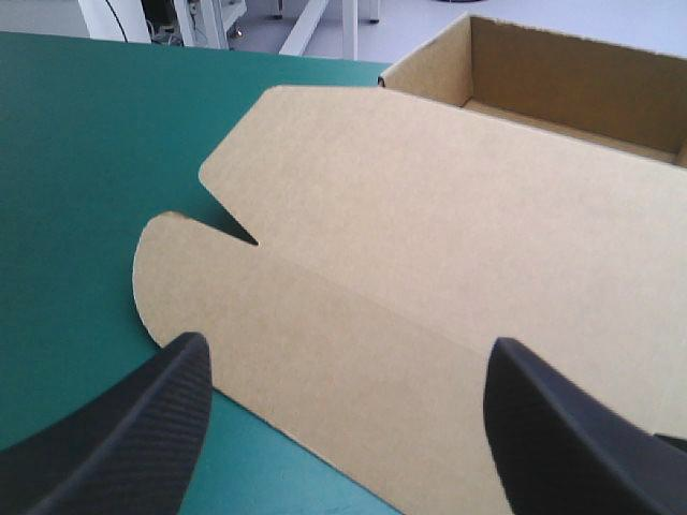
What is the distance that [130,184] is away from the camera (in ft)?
1.638

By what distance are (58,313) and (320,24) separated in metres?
2.554

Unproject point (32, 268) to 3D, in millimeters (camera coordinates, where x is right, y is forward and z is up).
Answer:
(-244, 421, -29)

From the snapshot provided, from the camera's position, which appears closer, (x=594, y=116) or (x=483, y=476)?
(x=483, y=476)

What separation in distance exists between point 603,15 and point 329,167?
2.754 m

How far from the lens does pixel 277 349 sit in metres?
0.346

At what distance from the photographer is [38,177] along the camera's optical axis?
0.508 metres

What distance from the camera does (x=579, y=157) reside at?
36.8 centimetres

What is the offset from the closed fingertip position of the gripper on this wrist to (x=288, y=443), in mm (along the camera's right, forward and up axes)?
(-33, 191, -92)

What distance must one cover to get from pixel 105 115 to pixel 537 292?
49.1 centimetres

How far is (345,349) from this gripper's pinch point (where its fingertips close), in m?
0.220

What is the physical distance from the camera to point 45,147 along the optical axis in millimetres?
546

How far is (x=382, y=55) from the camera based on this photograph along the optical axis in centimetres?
246.0

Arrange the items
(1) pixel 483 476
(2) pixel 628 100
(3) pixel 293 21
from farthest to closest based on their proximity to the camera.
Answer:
(3) pixel 293 21 > (2) pixel 628 100 > (1) pixel 483 476

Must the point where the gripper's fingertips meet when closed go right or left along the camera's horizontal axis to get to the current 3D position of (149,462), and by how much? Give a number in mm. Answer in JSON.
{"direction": "left", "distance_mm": 33}

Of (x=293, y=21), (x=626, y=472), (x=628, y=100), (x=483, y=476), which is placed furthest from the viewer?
(x=293, y=21)

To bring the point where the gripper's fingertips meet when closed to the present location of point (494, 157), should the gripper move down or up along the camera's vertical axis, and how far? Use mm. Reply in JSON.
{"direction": "up", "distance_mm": 86}

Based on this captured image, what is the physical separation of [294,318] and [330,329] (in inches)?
1.03

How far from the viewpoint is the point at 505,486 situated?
4.31 inches

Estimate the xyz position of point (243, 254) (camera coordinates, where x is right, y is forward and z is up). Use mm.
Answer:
(-73, 387, -16)

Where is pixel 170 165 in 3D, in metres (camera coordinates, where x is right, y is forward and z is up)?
(-0.168, 0.520, 0.065)

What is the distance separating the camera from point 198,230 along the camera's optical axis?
405 millimetres

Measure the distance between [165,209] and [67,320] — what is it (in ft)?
0.421

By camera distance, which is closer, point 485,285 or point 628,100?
point 485,285

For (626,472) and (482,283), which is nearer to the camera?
(626,472)

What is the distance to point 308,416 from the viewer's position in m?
0.318

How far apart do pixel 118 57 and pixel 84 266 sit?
0.385 m
